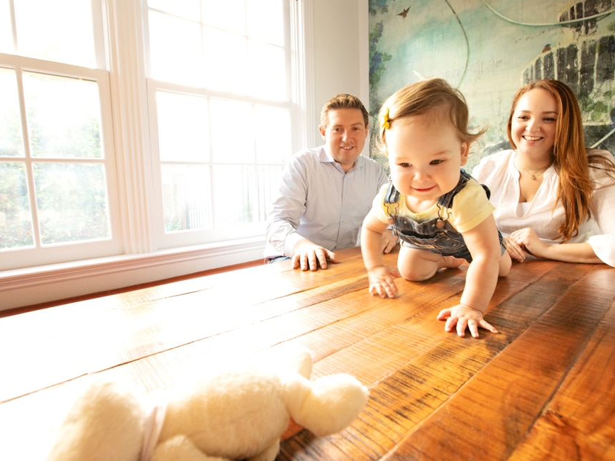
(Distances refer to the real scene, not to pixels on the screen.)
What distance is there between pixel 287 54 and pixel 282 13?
0.35 meters

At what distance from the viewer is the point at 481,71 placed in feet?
9.23

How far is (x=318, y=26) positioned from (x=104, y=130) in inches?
88.0

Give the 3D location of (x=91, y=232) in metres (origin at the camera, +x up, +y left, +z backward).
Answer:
(-0.01, 1.42, -2.32)

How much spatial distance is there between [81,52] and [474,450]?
281cm

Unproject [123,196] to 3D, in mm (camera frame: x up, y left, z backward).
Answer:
(231, 1241, -2373)

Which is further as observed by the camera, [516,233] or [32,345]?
[516,233]

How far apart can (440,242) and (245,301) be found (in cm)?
56

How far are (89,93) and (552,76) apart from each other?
3.23 meters

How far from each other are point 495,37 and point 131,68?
2.76 m

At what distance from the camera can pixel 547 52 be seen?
8.15 ft

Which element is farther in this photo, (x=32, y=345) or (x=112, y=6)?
(x=112, y=6)

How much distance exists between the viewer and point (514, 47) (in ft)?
8.64

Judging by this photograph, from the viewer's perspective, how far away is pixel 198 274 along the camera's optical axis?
2698 millimetres

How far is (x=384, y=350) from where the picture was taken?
1.88 feet

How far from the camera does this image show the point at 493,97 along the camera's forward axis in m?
2.78

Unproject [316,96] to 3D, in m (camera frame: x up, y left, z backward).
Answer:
(1.33, -0.09, -3.41)

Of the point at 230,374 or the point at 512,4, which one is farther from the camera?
the point at 512,4

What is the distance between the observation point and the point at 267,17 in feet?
10.2

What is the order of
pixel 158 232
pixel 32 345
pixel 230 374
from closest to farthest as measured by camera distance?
1. pixel 230 374
2. pixel 32 345
3. pixel 158 232

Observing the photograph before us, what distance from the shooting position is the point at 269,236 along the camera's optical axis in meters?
1.75

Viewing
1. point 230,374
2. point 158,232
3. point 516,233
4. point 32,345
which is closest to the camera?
point 230,374

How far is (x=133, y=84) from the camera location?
7.69 feet
